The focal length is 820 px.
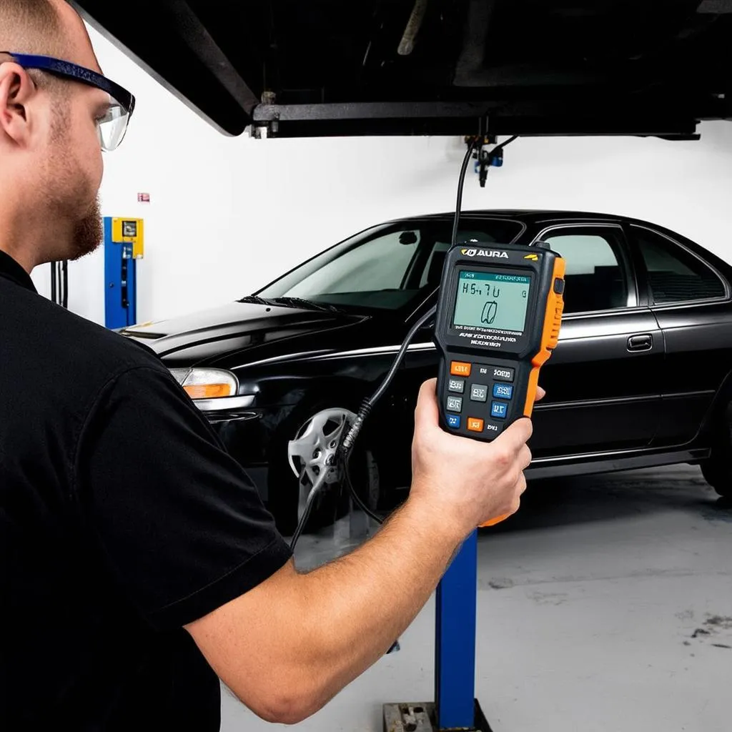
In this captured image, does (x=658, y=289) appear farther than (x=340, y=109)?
Yes

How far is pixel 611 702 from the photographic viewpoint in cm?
205

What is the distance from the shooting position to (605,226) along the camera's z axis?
3.41 m

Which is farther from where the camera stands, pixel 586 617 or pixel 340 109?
pixel 586 617

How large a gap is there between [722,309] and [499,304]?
9.12ft

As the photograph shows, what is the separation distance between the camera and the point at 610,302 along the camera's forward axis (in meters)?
3.29

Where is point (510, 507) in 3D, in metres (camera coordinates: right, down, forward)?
(0.16, 0.16, 0.91)

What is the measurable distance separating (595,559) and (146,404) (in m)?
2.69

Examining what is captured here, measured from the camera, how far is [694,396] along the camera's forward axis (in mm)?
3420

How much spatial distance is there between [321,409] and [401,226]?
3.81 feet

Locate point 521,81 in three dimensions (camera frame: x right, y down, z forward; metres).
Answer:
(0.34, -0.63, 1.81)

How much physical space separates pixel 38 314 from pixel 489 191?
6.55 metres

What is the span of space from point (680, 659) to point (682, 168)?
18.5ft

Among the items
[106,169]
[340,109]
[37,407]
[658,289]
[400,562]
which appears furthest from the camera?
[106,169]

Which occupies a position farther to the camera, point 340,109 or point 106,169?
point 106,169

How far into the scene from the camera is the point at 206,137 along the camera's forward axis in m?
6.70

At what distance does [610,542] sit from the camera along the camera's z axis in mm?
3172

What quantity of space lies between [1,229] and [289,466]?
2.08 meters

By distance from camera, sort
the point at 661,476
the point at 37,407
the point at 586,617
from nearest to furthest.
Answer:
the point at 37,407 < the point at 586,617 < the point at 661,476

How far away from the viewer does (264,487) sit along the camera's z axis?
271 cm

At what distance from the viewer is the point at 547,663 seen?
225 cm

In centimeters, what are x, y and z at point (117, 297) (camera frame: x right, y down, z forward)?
(-193, -54, 634)

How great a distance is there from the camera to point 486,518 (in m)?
0.87
